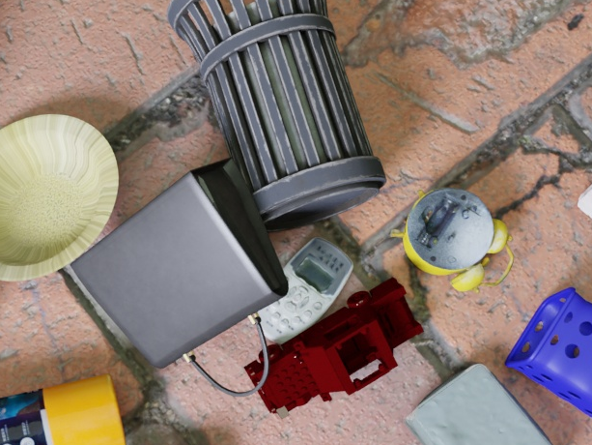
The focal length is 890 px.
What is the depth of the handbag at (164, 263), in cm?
82.9
